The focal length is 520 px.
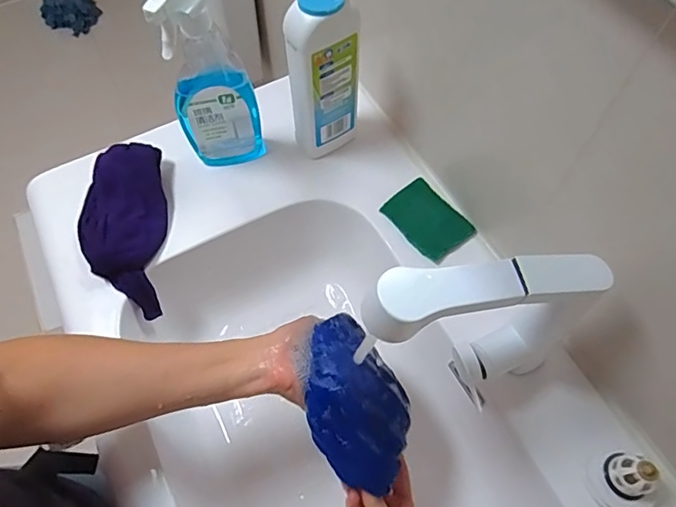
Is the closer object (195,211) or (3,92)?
(195,211)

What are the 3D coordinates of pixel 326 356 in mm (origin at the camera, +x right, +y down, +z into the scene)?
(-12, 98, 499)

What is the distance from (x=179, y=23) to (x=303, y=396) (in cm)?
37.7

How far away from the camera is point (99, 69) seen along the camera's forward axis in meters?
2.04

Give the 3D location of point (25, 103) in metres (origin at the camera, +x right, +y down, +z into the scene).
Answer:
(-1.225, -0.587, 1.963)

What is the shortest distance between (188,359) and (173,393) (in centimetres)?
3.3

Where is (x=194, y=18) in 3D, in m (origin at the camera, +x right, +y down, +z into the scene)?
(-0.139, -0.228, 0.492)

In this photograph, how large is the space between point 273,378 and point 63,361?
0.599 ft

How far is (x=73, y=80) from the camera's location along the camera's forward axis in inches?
79.43

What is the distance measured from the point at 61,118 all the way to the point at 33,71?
0.692 ft

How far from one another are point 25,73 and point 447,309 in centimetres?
220.7

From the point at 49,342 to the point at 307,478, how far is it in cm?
35.1

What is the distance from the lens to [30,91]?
1971 mm

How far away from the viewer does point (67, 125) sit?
2.00 metres

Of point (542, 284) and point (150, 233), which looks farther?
point (150, 233)

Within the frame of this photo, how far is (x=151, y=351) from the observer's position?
459 millimetres

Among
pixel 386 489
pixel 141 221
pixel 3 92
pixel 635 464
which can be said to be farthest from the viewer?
pixel 3 92

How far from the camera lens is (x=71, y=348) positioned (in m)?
0.42

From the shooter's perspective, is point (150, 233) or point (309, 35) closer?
point (309, 35)

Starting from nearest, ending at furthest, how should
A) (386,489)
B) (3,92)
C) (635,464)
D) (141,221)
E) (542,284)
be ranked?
(542,284) → (635,464) → (386,489) → (141,221) → (3,92)

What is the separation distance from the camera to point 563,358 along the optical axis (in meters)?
0.56

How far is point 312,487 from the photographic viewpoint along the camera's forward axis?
2.051 ft

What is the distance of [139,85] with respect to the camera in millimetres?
2069
